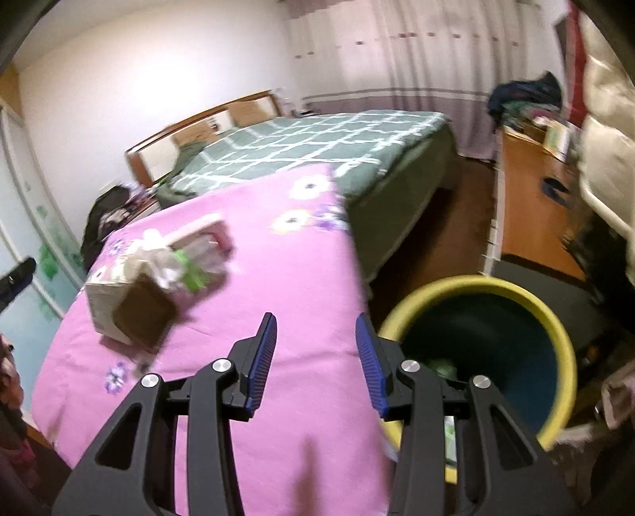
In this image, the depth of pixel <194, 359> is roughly 8.0 inches.
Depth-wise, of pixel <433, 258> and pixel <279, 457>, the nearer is pixel <279, 457>.
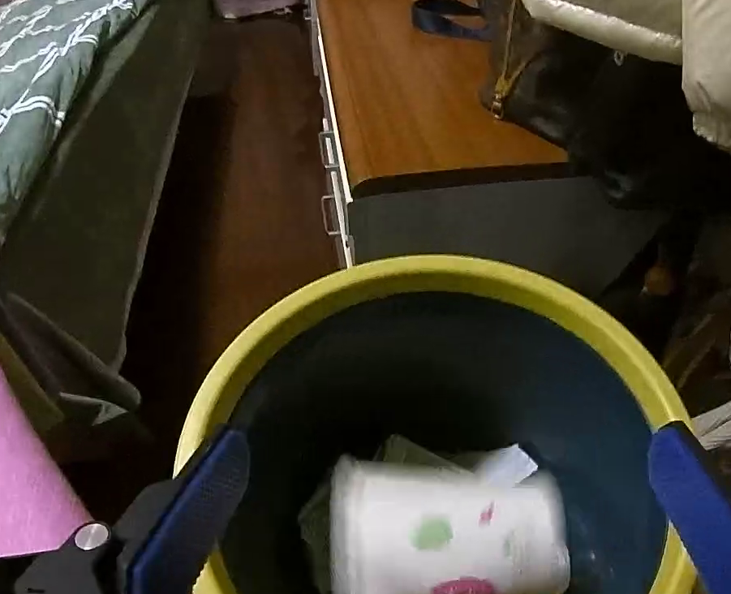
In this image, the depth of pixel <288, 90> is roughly 73.9 inches.
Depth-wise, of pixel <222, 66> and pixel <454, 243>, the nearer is pixel <454, 243>.
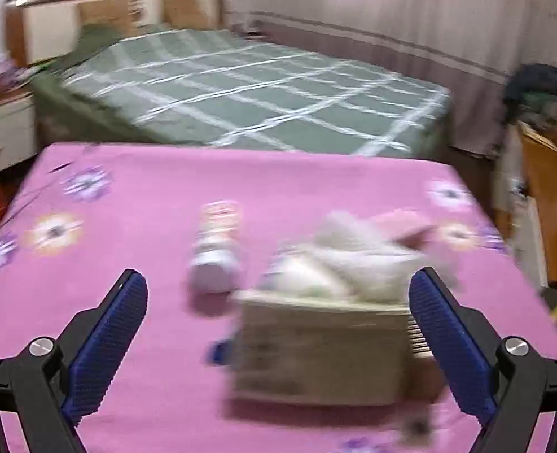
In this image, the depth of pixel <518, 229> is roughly 40.4 inches.
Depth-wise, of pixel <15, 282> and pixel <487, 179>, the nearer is pixel <15, 282>.
